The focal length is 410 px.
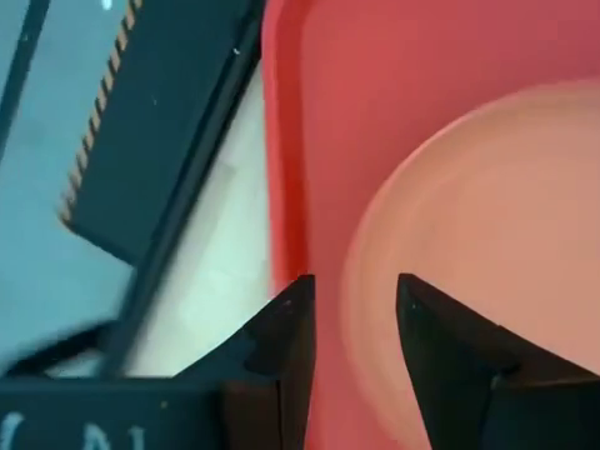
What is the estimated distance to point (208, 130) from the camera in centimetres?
30.5

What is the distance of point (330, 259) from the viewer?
29.6 centimetres

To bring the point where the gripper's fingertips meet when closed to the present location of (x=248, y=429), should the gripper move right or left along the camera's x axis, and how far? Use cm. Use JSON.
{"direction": "left", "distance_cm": 2.2}

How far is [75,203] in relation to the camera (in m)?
0.357

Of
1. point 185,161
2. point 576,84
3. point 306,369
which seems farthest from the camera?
point 185,161

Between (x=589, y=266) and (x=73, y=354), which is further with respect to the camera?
(x=73, y=354)

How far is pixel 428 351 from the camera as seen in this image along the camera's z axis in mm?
82

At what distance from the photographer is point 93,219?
350mm

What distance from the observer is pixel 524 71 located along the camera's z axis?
255mm

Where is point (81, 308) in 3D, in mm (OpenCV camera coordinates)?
(-192, 74, 366)

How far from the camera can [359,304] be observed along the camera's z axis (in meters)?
0.294

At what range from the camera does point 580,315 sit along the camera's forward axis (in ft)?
0.838

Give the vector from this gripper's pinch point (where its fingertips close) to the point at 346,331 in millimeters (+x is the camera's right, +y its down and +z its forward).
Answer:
(19, 59, 189)

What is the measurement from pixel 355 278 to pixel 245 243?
8.8 cm

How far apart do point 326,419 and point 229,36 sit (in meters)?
0.295

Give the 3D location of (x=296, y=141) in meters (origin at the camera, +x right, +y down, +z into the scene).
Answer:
(-0.002, -0.060, 0.292)

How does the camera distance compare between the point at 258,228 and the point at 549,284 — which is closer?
the point at 549,284

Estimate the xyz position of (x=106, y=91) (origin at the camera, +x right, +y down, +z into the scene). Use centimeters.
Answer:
(-15.8, -10.9, 34.0)

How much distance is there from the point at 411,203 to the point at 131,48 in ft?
0.820

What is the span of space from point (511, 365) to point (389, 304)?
235mm

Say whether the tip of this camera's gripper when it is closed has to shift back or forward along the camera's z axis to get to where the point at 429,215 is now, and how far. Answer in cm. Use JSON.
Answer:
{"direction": "forward", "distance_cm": 16.8}

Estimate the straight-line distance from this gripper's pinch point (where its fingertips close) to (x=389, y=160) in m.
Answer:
0.190

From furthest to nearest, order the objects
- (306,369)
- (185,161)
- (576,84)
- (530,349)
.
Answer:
(185,161) → (576,84) → (306,369) → (530,349)

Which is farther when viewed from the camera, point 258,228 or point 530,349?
point 258,228

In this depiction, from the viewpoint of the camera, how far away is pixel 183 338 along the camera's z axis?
333 millimetres

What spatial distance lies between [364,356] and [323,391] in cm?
4.3

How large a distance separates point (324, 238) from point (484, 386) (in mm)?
238
